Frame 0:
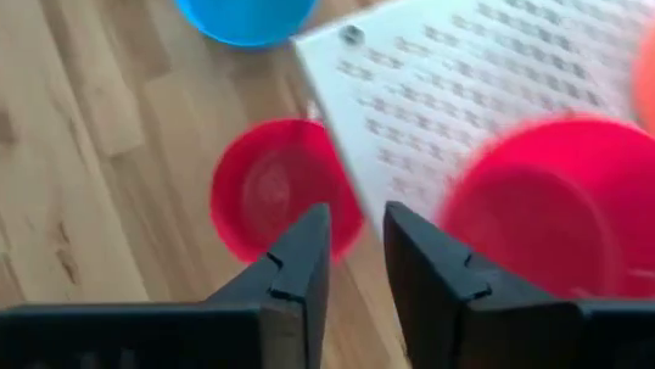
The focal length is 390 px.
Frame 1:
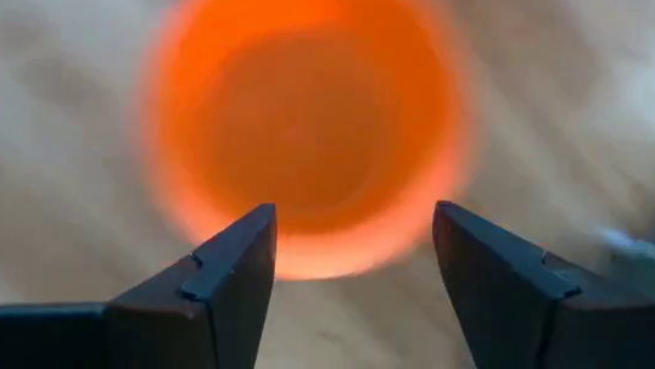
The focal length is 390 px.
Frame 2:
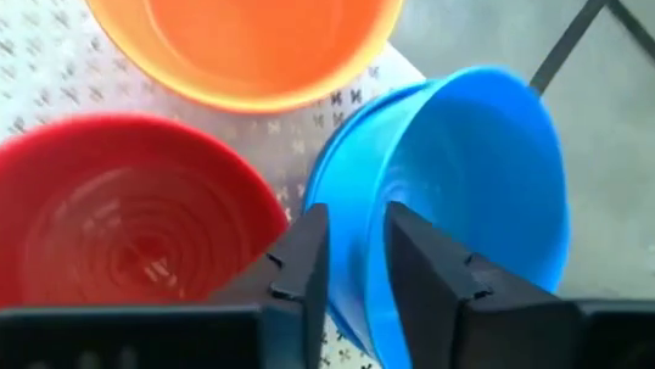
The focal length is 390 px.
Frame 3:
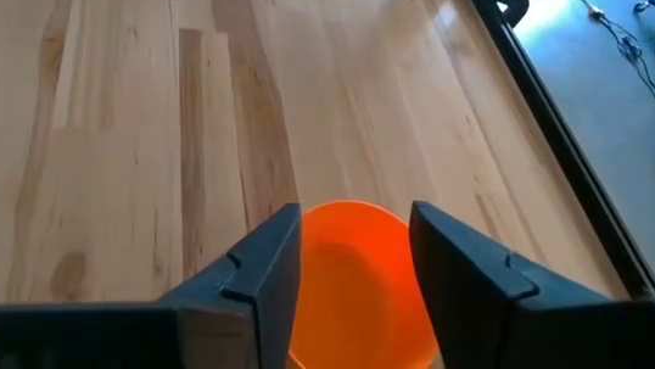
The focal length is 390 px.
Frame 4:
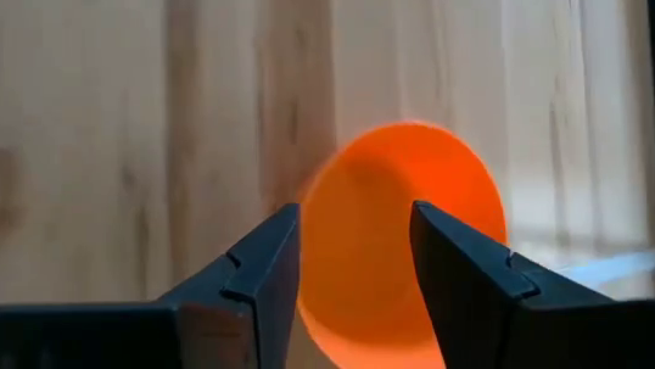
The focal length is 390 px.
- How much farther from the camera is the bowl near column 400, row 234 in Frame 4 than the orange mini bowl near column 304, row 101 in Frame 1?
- 5.1 centimetres
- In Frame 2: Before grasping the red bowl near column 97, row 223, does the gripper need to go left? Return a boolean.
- True
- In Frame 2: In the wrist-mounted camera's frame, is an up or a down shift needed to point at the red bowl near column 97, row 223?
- Down
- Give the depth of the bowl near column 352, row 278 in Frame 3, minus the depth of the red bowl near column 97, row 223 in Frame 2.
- 11.9 centimetres
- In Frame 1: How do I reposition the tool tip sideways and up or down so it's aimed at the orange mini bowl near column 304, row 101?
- Left 1.9 centimetres and up 1.3 centimetres
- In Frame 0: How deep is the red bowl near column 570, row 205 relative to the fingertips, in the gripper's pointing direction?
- Approximately 6.6 centimetres
